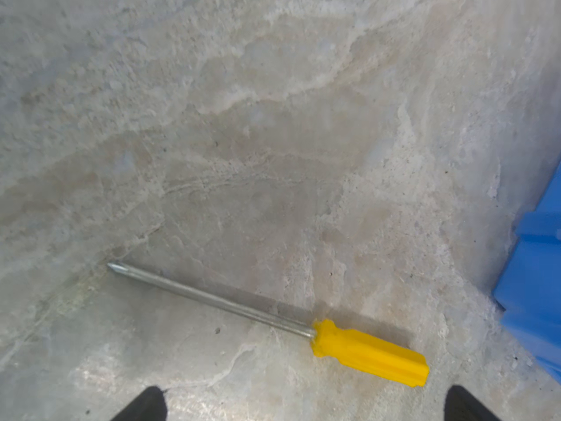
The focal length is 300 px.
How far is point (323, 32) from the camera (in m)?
0.148
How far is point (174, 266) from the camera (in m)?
0.132
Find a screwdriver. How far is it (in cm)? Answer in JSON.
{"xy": [363, 352], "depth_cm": 14.9}
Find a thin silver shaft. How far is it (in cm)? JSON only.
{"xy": [123, 269], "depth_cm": 12.2}
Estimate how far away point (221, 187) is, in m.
0.136
